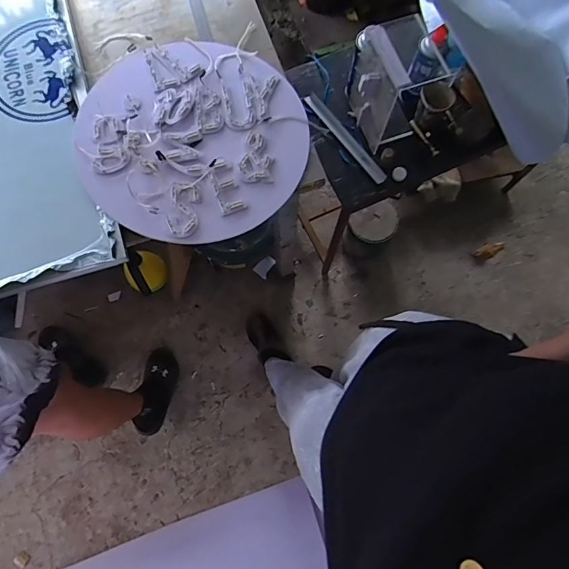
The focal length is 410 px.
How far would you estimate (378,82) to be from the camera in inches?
34.88

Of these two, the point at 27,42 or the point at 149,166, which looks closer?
the point at 149,166

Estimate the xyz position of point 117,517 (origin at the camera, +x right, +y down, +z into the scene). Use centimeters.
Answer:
(-54.6, 76.3, 135.6)

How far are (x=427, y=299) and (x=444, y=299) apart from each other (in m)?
0.062

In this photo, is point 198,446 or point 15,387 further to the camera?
point 198,446

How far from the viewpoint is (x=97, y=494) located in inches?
54.15

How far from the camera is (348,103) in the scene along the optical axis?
1.102 m

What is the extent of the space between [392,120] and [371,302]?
696mm

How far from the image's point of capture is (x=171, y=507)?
1363 millimetres

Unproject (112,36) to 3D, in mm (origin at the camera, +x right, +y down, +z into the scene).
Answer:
(-384, -553, 923)

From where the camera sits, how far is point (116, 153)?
2.604 ft

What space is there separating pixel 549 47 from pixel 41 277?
1307 millimetres

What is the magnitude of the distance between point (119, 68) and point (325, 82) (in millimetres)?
536

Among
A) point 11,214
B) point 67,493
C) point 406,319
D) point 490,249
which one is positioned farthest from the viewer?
point 490,249

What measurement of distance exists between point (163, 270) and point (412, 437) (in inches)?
49.80

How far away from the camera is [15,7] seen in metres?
0.909

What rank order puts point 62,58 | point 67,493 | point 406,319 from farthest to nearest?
1. point 67,493
2. point 62,58
3. point 406,319

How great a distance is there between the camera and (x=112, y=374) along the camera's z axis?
1485 millimetres

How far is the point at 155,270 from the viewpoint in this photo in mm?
1420

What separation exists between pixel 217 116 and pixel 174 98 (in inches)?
3.79

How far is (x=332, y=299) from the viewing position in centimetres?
155.4

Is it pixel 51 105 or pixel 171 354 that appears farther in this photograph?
pixel 171 354

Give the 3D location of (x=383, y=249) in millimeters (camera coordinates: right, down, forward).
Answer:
(384, -137, 1601)
